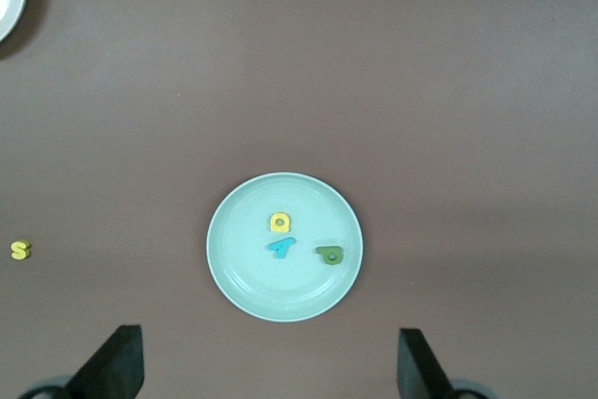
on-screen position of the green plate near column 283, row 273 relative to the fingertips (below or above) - above
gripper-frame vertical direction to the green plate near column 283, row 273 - down
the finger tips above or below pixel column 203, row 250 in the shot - below
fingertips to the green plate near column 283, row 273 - 420 mm
